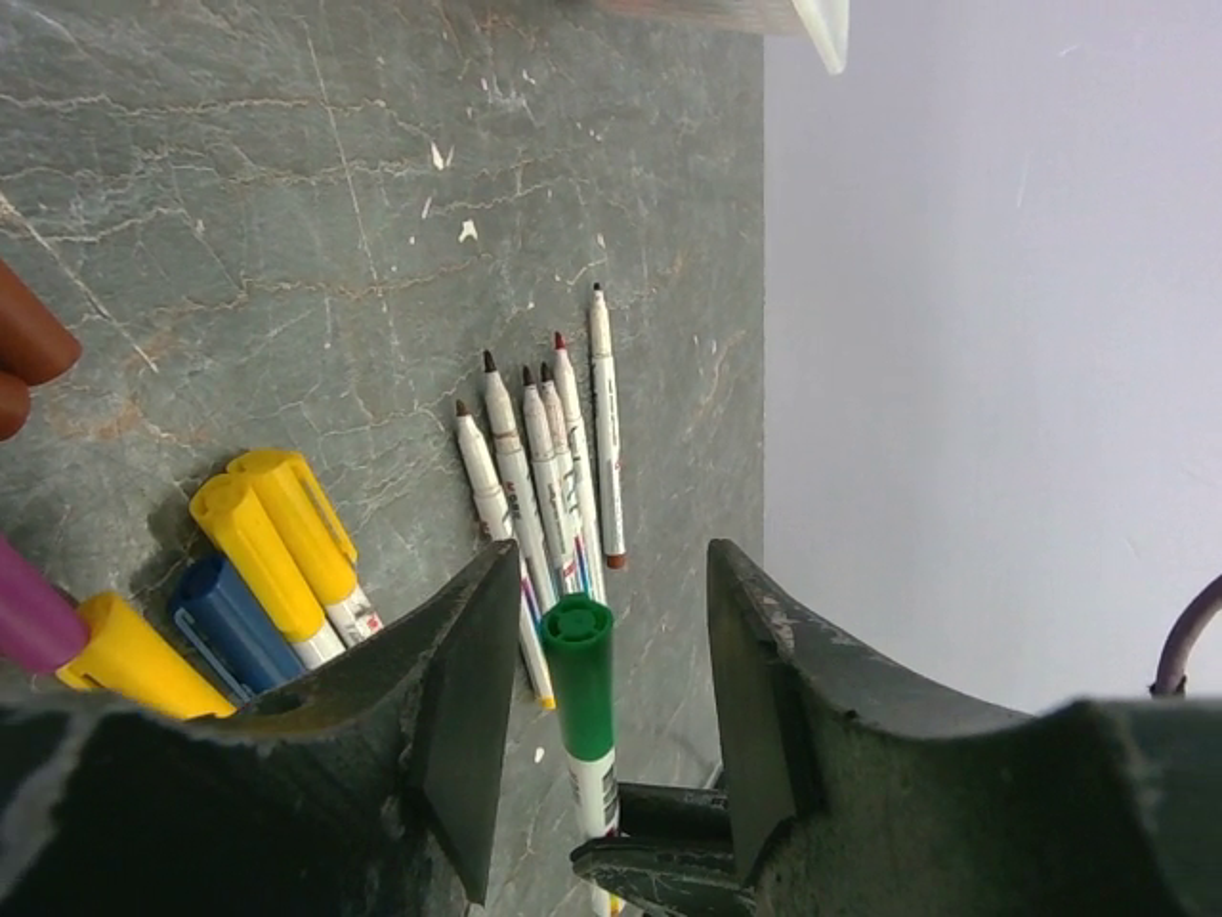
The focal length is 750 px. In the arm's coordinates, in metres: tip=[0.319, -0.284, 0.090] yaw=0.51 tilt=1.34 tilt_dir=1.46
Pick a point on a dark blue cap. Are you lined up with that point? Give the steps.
Dark blue cap: pixel (218, 616)
Where the gripper would land if lowered vertically: (338, 544)
Offset right in the image ≈ -0.030 m
Offset up in the image ≈ -0.012 m
Image right, in the arm's axes = (cos(yaw), sin(yaw)) = (cos(0.51), sin(0.51)) = (0.873, 0.488)
Image up, in the arm's axes = (-sin(yaw), cos(yaw)) = (-0.488, 0.873)
Move = offset right × image right + offset up × image up = -0.030 × (0.873, 0.488) + (-0.012) × (-0.488, 0.873) = (-0.020, -0.025) m
Target = tip + move = (0.319, -0.284) + (-0.020, -0.025) = (0.299, -0.309) m
Distance to move = √((-0.020)² + (-0.025)²) = 0.032 m
Lined up (within 0.02 m)? 0.032 ≥ 0.02, so no
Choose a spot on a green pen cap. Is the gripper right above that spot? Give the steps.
Green pen cap: pixel (575, 631)
Where the gripper would land if lowered vertically: (338, 544)
Offset right in the image ≈ -0.024 m (measured parallel to the ground, though from here the point appears right of the landing spot)
Offset up in the image ≈ -0.011 m
Image right, in the arm's axes = (cos(yaw), sin(yaw)) = (cos(0.51), sin(0.51)) = (0.873, 0.488)
Image up, in the arm's axes = (-sin(yaw), cos(yaw)) = (-0.488, 0.873)
Move = offset right × image right + offset up × image up = -0.024 × (0.873, 0.488) + (-0.011) × (-0.488, 0.873) = (-0.016, -0.021) m
Target = tip + move = (0.319, -0.284) + (-0.016, -0.021) = (0.303, -0.305) m
Distance to move = √((-0.016)² + (-0.021)²) = 0.026 m
Lined up (within 0.02 m)? 0.026 ≥ 0.02, so no
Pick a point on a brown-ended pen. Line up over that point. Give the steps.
Brown-ended pen: pixel (41, 348)
Where the gripper would land if lowered vertically: (338, 544)
Offset right in the image ≈ -0.065 m
Offset up in the image ≈ 0.037 m
Image right, in the arm's axes = (cos(yaw), sin(yaw)) = (cos(0.51), sin(0.51)) = (0.873, 0.488)
Image up, in the arm's axes = (-sin(yaw), cos(yaw)) = (-0.488, 0.873)
Move = offset right × image right + offset up × image up = -0.065 × (0.873, 0.488) + 0.037 × (-0.488, 0.873) = (-0.075, 0.001) m
Target = tip + move = (0.319, -0.284) + (-0.075, 0.001) = (0.244, -0.283) m
Distance to move = √((-0.075)² + 0.001²) = 0.075 m
Lined up before moving (within 0.02 m)? 0.075 ≥ 0.02, so no
